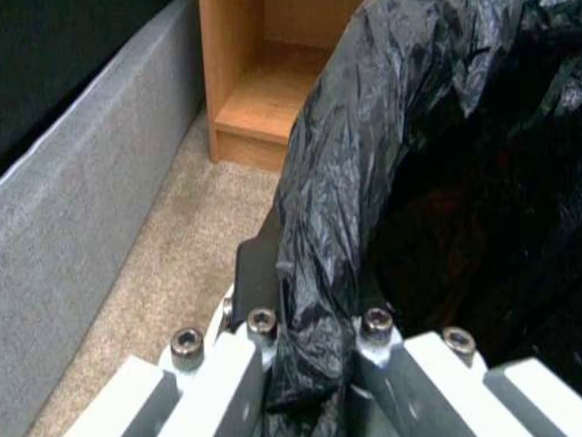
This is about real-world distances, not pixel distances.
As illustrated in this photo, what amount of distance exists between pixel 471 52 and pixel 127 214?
0.500 meters

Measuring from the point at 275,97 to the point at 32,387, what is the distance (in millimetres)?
532

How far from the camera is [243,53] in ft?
2.513

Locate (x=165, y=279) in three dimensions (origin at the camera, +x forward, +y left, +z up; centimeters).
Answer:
(53.6, 18.5, -6.7)

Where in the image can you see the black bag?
(352,149)

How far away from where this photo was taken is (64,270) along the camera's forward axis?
410 mm

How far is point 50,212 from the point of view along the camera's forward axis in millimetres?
377

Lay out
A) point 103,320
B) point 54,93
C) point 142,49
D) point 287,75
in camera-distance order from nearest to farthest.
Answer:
point 54,93 → point 103,320 → point 142,49 → point 287,75

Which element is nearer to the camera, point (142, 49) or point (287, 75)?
point (142, 49)

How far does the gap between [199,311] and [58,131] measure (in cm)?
24.4

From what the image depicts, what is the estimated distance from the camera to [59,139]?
16.12 inches

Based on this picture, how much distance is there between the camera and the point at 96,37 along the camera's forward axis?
0.482 meters

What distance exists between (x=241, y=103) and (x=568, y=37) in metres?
0.605

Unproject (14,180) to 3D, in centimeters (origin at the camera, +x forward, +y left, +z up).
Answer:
(36.1, 28.4, 3.0)

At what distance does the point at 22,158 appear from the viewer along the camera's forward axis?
38.0 centimetres

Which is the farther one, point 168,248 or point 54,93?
point 168,248

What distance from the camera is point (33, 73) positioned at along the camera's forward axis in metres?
0.384

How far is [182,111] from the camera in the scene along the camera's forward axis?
71.2 centimetres
